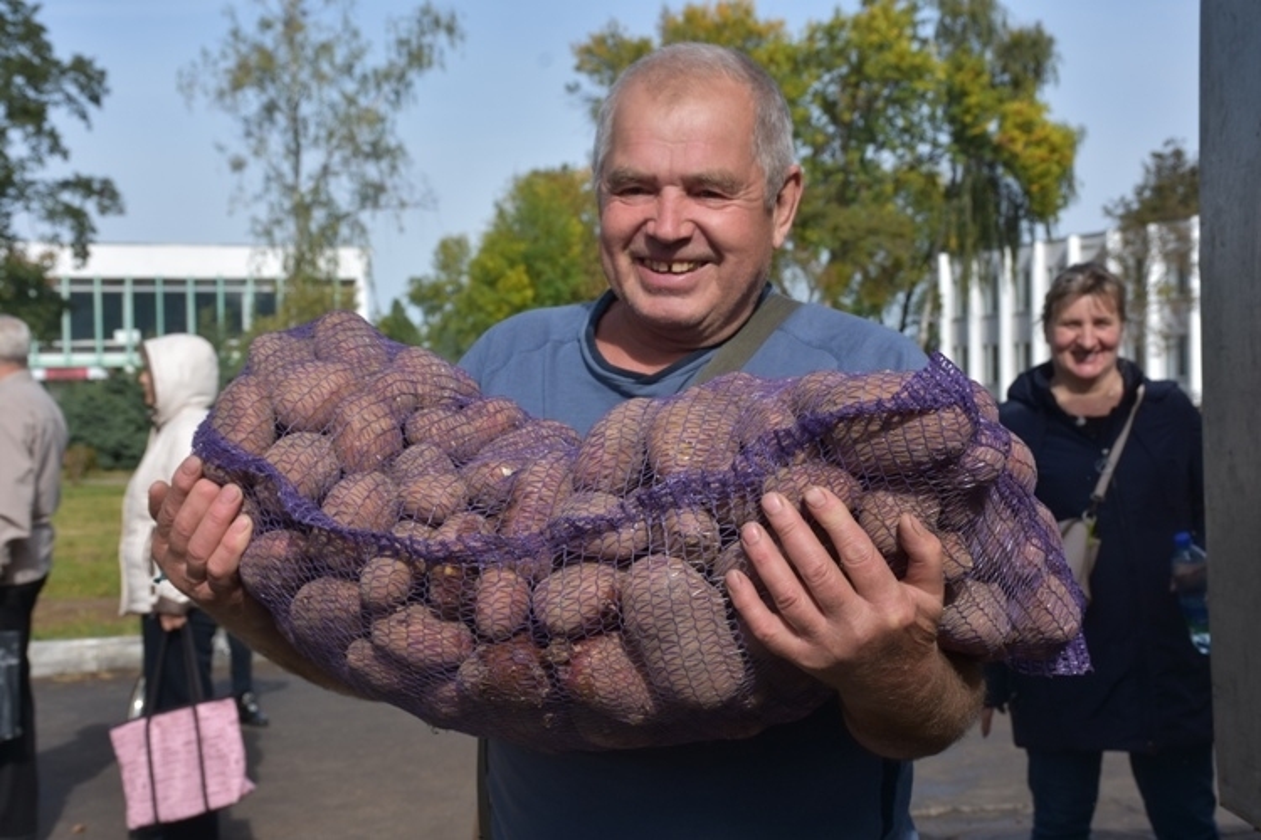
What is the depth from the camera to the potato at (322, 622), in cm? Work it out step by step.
Edges: (327, 576), (327, 668)
Actual size parallel to the image plane ≈ 12.5 cm
Size in pixels = 668 - 576 = 92 px
Focal length ≈ 1640 px
Depth = focal length × actual size / size in pixels = 1640 × 12.5 / 92 = 222.8 cm
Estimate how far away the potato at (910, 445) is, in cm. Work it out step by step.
Edges: (830, 447), (973, 430)
Actual size parallel to the image plane ≈ 17.5 cm
Size in pixels = √((973 - 830)² + (447 - 430)²) = 144 px
Depth = focal length × actual size / size in pixels = 1640 × 17.5 / 144 = 199.3 cm
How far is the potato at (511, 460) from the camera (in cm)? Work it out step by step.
Edges: (469, 499), (574, 431)
Actual size parallel to the image plane ≈ 17.2 cm
Size in pixels = √((574 - 469)² + (499 - 431)²) = 125 px
Depth = focal length × actual size / size in pixels = 1640 × 17.2 / 125 = 225.7 cm
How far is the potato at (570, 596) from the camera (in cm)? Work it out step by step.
Edges: (532, 600), (618, 600)
Actual size parallel to the image plane ≈ 10.8 cm
Size in pixels = 618 - 532 = 86 px
Depth = focal length × actual size / size in pixels = 1640 × 10.8 / 86 = 206.0 cm
